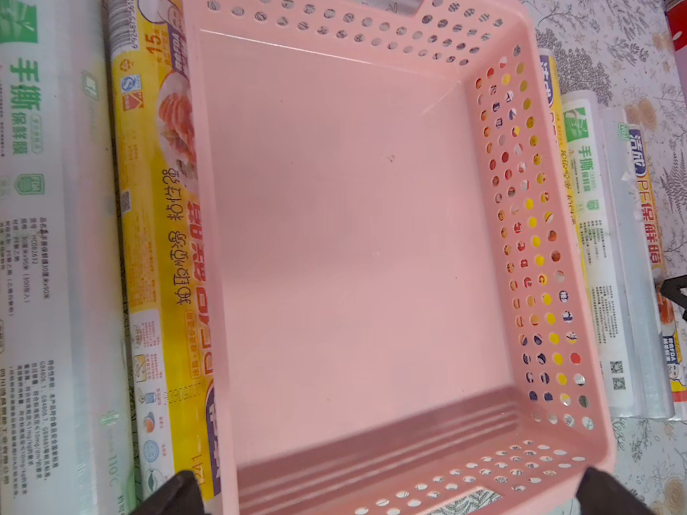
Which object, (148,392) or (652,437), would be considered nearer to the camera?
(148,392)

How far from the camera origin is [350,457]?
0.890 feet

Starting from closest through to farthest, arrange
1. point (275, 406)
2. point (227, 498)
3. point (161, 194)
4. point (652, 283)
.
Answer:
point (227, 498), point (161, 194), point (275, 406), point (652, 283)

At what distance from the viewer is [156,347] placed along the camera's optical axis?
0.21 meters

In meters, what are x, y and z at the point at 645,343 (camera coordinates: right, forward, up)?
(0.284, 0.332, -0.076)

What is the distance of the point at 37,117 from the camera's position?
20.7cm

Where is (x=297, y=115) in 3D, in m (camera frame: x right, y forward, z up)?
(-0.032, 0.301, 0.099)

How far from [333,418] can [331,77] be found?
0.24 meters

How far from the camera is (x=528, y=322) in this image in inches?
12.06

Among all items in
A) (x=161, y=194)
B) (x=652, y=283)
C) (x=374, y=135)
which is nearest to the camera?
(x=161, y=194)

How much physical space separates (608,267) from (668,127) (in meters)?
0.32

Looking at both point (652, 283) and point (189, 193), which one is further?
point (652, 283)

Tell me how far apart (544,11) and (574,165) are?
0.21 m

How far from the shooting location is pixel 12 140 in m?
0.20

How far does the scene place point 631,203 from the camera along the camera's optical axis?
1.176 feet

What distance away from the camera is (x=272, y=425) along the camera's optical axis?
0.26 metres

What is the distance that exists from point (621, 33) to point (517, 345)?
46.6cm

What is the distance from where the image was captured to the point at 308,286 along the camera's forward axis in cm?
28.2

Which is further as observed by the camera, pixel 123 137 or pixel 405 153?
pixel 405 153

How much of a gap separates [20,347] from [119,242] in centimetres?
6.1

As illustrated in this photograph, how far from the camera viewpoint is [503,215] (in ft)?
1.08

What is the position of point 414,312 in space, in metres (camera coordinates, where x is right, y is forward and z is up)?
(0.058, 0.306, -0.041)

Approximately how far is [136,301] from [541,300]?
274 mm
